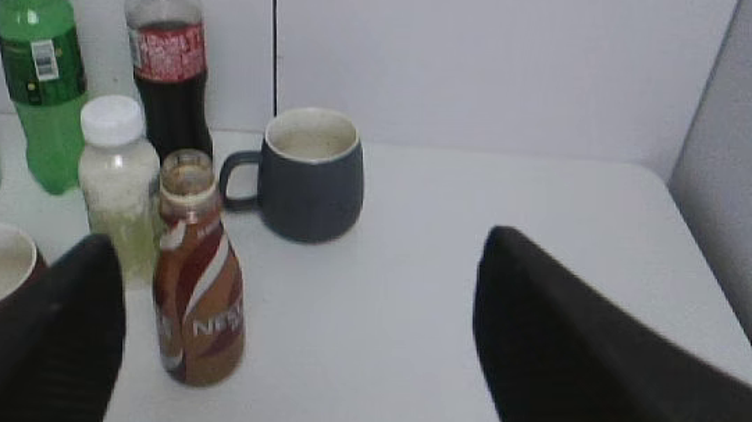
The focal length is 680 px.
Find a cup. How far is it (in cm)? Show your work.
Position in the image: (309, 199)
Edge pixels: (291, 110), (291, 239)
Apparent span = 239 - 110 = 129 px
Actual span ≈ 10.7 cm
Depth = focal length × actual span / apparent span = 680 × 10.7 / 129 = 56.4 cm
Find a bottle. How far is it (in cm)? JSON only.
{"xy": [34, 21], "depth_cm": 51.9}
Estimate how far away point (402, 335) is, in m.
0.48
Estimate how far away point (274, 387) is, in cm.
44.4
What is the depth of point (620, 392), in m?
0.07
